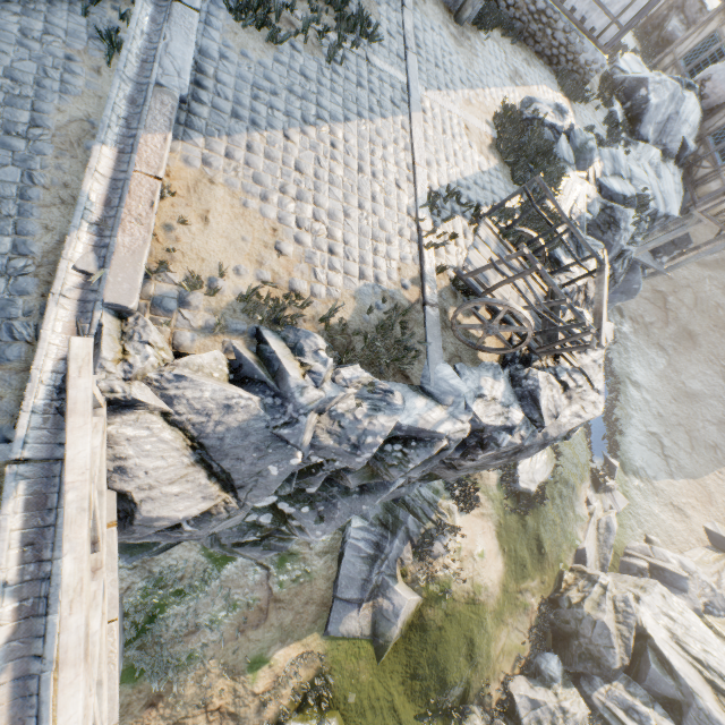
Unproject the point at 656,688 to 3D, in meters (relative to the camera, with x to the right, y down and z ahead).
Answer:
(11.93, 13.22, 14.71)

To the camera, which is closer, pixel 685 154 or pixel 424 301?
pixel 424 301

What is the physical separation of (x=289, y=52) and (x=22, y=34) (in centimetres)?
364

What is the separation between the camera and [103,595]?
8.98 ft

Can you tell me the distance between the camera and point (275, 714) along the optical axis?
9.02 metres

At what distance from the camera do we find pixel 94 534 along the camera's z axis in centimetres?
271

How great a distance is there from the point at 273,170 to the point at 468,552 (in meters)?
13.9

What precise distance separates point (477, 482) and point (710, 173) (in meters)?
15.8

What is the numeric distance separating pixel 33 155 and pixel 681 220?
22.7m

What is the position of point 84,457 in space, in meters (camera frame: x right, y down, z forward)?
(-1.67, 0.57, 2.17)

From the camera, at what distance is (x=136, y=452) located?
10.6 feet

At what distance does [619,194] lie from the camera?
10.7m

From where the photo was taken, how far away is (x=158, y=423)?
3393 millimetres

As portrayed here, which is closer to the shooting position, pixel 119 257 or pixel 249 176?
pixel 119 257

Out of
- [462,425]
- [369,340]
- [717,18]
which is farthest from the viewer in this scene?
[717,18]

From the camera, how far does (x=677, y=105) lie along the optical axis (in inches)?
526

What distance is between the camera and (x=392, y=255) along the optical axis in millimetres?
5785

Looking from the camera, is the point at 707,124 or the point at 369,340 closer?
the point at 369,340

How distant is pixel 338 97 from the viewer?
6.23 meters

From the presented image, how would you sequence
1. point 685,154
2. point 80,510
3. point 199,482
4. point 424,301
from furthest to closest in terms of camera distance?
point 685,154 → point 424,301 → point 199,482 → point 80,510

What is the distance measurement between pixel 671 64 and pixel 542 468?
66.3ft

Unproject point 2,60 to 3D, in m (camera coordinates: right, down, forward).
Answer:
(-4.58, -3.85, 4.62)

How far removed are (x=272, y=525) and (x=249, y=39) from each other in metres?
7.81
